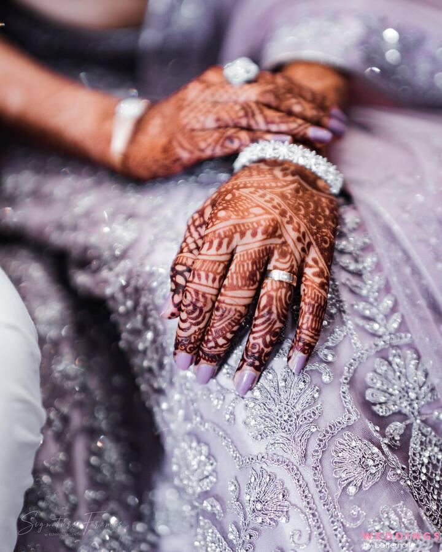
Q1. Less than 90 centimeters between the lens and the point at column 363, row 82? Return a boolean.
A1. true

Q2. Estimate depth: the diamond-studded bracelet seen at column 293, row 157. [cm]
A2. 43.7 centimeters

Q3. Which of the diamond ring seen at column 240, row 71 or the point at column 359, row 459 is the shorter distance from the camera?
A3. the point at column 359, row 459

Q4. what is distance of the point at column 69, row 208 to the camera
[cm]
A4. 51.0 centimeters

